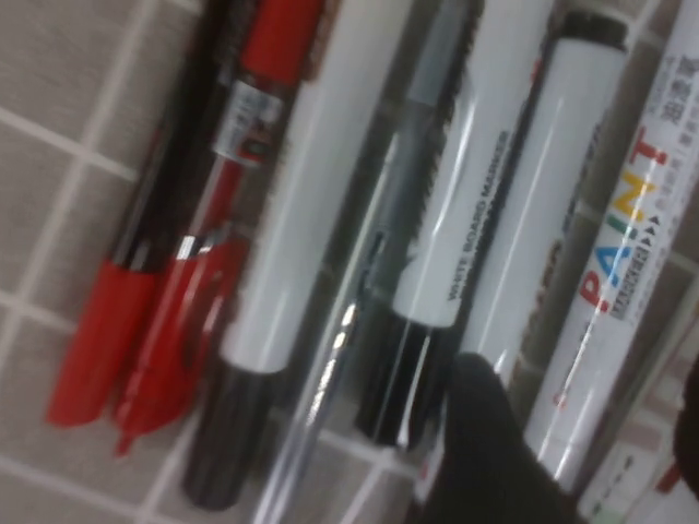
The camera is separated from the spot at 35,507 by 0.174 m.
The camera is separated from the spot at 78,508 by 0.175 m.
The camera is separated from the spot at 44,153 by 0.149 m.
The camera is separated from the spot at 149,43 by 0.145 m.
